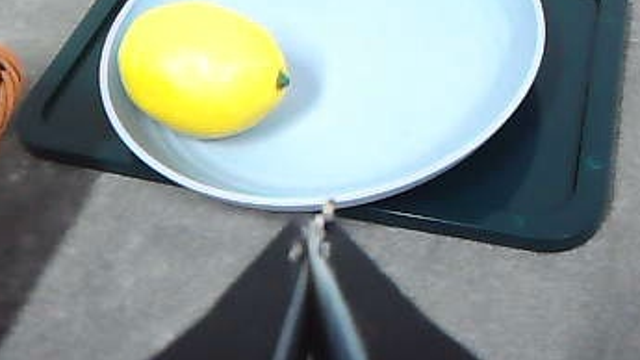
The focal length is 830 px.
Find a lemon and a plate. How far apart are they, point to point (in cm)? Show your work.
Lemon: at (204, 67), depth ≈ 33.3 cm
Plate: at (405, 21), depth ≈ 39.9 cm
Difference across the image ≈ 9.0 cm
Depth difference = 39.9 - 33.3 = 6.6 cm
Straight-line distance = sqrt(difference across the image^2 + depth difference^2) = sqrt(9.0^2 + 6.6^2) = 11.2 cm
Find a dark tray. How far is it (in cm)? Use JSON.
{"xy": [533, 188], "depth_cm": 33.2}
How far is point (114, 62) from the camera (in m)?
0.381
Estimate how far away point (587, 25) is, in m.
0.393
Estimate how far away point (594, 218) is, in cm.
31.6
